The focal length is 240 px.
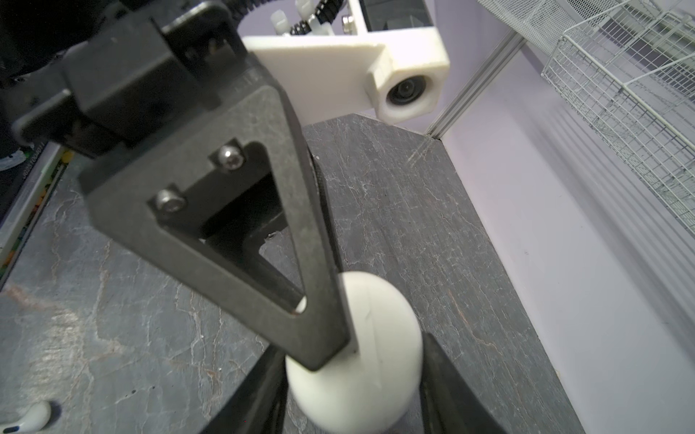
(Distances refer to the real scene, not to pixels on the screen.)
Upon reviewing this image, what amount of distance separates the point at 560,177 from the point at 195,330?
64.6cm

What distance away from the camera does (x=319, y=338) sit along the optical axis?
0.070 m

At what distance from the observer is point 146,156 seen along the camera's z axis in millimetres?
71

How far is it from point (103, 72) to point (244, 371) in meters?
0.258

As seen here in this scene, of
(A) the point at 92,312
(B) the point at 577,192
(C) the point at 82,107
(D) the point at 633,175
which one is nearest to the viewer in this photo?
(C) the point at 82,107

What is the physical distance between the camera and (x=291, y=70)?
0.345 feet

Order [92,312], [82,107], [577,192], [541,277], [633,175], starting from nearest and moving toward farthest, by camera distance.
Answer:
[82,107], [92,312], [633,175], [577,192], [541,277]

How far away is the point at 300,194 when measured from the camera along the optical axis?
0.074 m

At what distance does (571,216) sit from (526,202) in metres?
0.080

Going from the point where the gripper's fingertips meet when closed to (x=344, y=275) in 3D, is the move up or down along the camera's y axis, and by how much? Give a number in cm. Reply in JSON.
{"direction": "up", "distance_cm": 2.7}

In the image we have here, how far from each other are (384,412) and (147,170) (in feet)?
0.321

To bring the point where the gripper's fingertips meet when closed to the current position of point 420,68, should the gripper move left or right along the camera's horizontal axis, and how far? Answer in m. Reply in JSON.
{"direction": "right", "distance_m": 0.029}

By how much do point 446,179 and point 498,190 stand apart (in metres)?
0.121

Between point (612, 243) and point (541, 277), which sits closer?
point (612, 243)

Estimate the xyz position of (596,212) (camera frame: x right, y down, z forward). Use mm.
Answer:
(440, 6, 438)

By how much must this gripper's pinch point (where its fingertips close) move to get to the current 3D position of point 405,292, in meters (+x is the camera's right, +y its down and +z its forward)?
(0.085, 0.071, 0.283)

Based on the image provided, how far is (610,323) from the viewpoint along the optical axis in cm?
40.7

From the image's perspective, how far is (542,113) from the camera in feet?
1.726

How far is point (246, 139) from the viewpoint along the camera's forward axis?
0.238ft

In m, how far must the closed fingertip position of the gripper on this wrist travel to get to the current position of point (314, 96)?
0.107

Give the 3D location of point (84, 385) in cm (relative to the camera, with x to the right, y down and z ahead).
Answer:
(-21.0, 13.0, 19.2)

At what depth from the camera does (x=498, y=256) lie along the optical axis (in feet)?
1.775

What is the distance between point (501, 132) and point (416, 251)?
1.263 ft

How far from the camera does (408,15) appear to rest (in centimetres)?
10.6

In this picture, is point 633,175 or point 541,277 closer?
point 633,175

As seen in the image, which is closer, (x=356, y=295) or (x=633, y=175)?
(x=356, y=295)

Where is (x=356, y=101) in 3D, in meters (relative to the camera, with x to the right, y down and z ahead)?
(0.003, -0.052, 0.126)
